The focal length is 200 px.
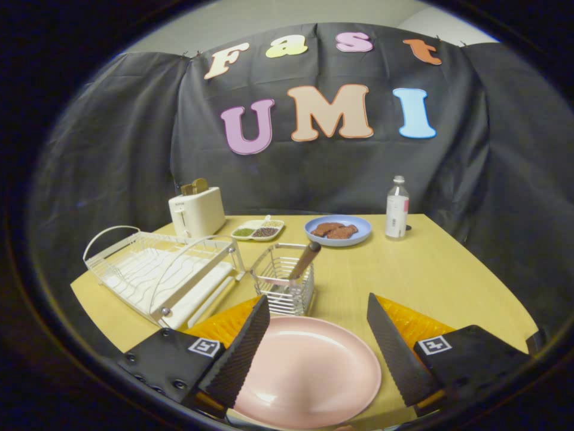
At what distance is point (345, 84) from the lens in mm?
657

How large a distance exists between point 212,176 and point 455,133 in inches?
48.04

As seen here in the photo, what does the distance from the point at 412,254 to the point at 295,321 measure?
0.340m

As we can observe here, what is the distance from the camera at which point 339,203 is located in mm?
846

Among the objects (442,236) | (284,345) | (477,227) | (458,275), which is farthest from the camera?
(477,227)

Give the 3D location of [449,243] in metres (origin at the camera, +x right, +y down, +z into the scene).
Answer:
(0.441, 0.087, 0.397)

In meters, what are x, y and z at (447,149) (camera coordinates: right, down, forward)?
(0.675, -0.346, 0.593)

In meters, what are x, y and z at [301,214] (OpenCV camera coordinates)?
(0.065, -0.008, 0.917)

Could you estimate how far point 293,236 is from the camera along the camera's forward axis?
1.992 ft

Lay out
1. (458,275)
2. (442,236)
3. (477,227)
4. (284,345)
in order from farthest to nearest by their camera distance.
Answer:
(477,227) > (442,236) > (458,275) > (284,345)

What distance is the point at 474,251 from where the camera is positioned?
62.4 cm

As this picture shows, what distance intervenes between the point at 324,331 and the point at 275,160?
80.7cm

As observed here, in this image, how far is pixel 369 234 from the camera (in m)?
0.510

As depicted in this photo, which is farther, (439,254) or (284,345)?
(439,254)

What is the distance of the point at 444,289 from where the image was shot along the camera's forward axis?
10.17 inches

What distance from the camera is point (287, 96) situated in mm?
750

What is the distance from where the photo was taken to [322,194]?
33.76 inches

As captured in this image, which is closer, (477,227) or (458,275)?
(458,275)

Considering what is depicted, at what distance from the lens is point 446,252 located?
0.363 metres

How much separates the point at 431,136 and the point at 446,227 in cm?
49.7

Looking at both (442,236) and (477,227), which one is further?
(477,227)

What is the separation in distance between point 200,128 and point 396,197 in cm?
104.4

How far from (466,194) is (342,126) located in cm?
67.4
